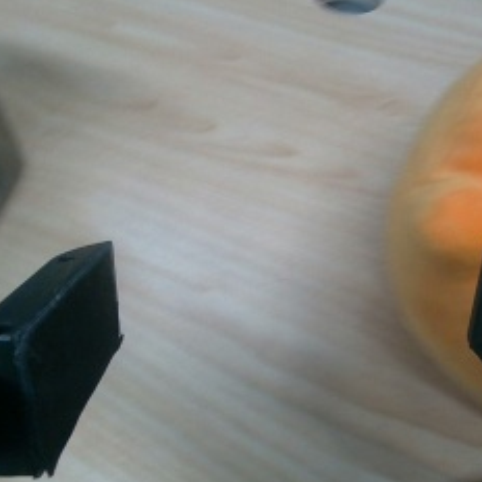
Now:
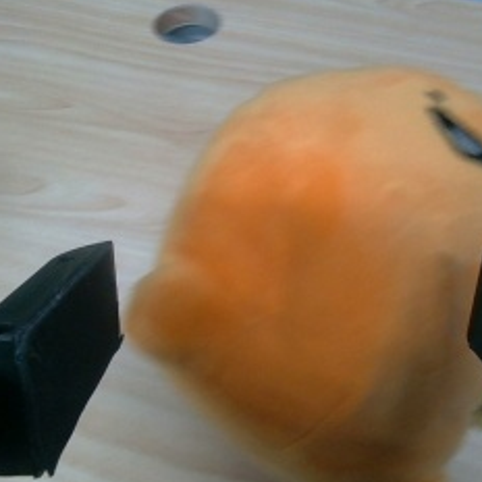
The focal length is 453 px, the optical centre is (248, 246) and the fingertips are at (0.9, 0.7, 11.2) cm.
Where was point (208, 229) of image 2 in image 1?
out of view
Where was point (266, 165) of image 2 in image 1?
out of view
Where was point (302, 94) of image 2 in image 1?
out of view
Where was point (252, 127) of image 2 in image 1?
out of view
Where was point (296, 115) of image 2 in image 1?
out of view
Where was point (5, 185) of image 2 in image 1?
[177, 123]
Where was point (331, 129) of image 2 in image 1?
out of view
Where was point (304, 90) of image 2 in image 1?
out of view
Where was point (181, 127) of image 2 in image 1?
[349, 90]
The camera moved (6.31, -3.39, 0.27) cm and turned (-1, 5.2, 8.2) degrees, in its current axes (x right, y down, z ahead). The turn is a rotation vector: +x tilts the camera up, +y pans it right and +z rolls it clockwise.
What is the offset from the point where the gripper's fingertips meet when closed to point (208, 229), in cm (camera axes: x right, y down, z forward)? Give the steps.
In image 1: out of view, so can't triangulate
Estimated depth: about 11.9 cm
Right of the camera = (x - centre x) * depth / focal length = (208 - 248) * 11.9 / 453 = -1.1 cm
Down from the camera = (y - centre y) * depth / focal length = (229 - 246) * 11.9 / 453 = -0.4 cm
From the fingertips = (right, down, depth) - fingertips = (-1.1, -0.4, 11.9) - (0.9, 0.7, 11.2) = (-2.0, -1.1, 0.7) cm
If I closed now, would that point be between the fingertips? maybe
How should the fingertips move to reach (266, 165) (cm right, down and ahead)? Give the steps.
In image 1: out of view, so can't triangulate
Estimated depth: about 11.8 cm
Right of the camera = (x - centre x) * depth / focal length = (266 - 248) * 11.8 / 453 = 0.5 cm
Down from the camera = (y - centre y) * depth / focal length = (165 - 246) * 11.8 / 453 = -2.1 cm
From the fingertips = (right, down, depth) - fingertips = (0.5, -2.1, 11.8) - (0.9, 0.7, 11.2) = (-0.4, -2.8, 0.6) cm
If I closed now, would that point be between the fingertips? no
